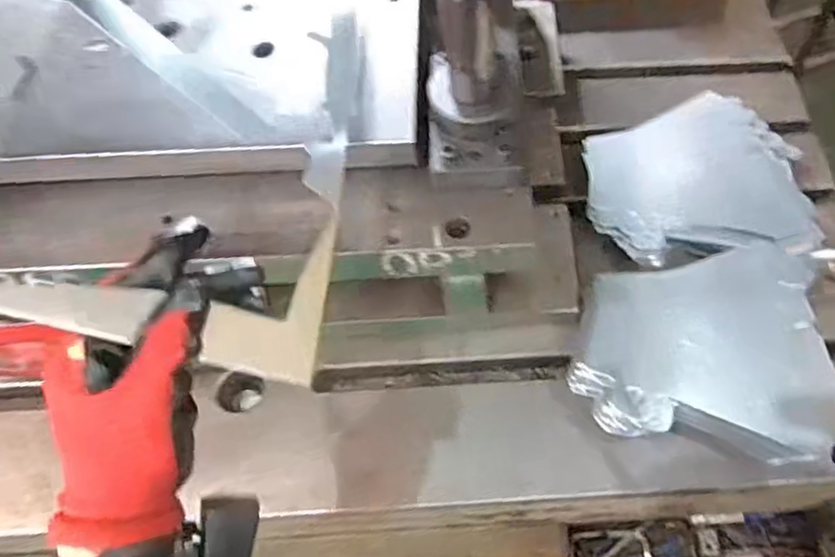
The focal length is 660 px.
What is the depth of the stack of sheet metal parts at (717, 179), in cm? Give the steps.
Edge pixels: (586, 205), (814, 205)
Physical size ≈ 25.5 cm
Apparent size = 814 − 586 = 228 px
Distance = focal length × physical size ÷ apparent size = 660 × 25.5 ÷ 228 = 73.8 cm
